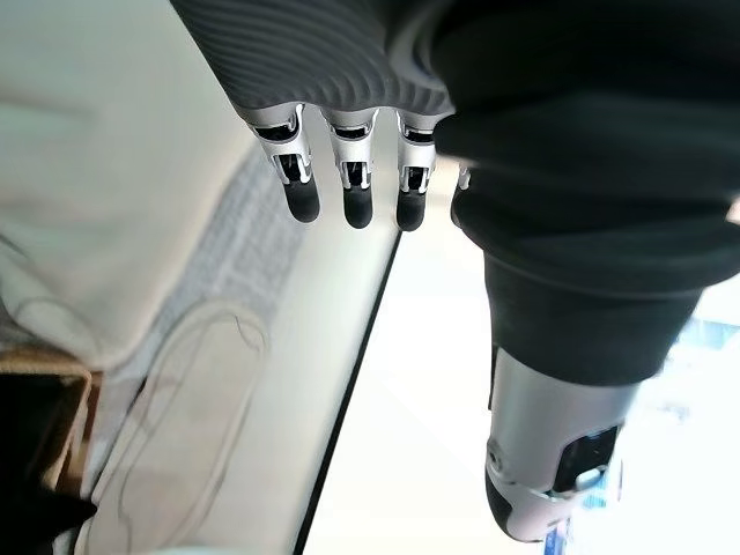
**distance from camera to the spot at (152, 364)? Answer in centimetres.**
80.3

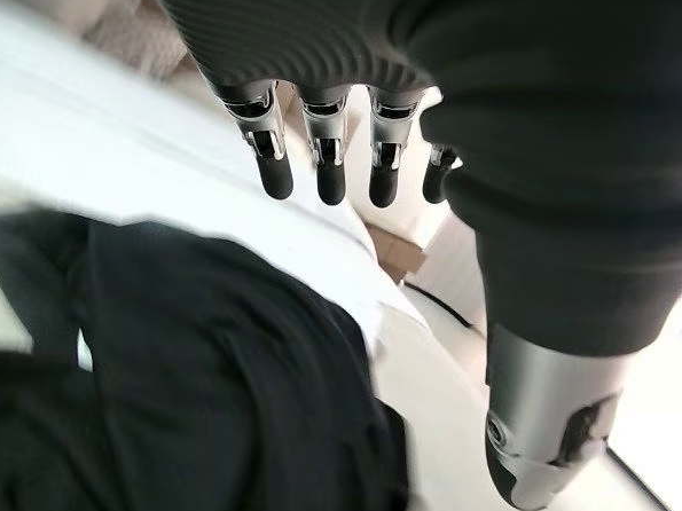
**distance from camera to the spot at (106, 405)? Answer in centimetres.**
16.3

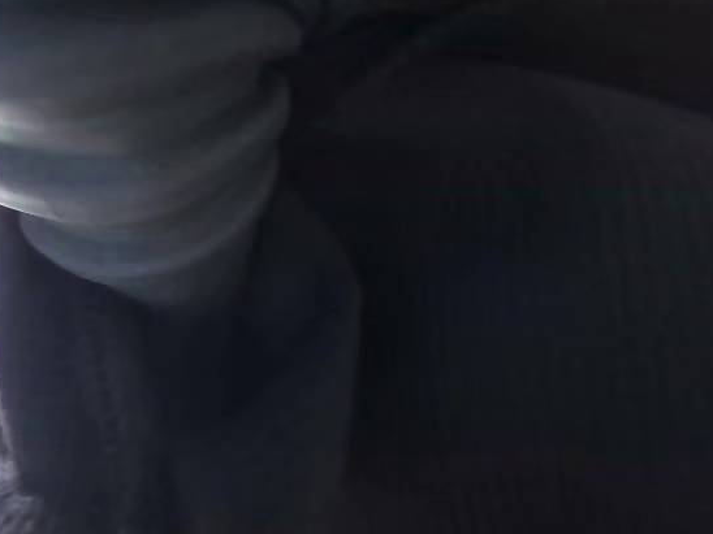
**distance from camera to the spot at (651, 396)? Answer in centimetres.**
7.9

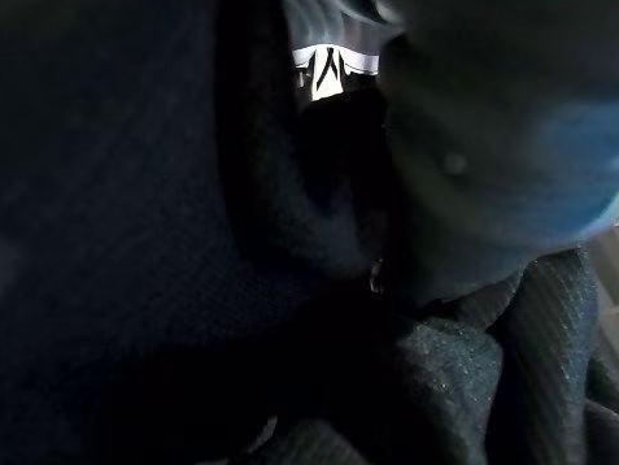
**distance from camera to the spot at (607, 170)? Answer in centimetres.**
5.7

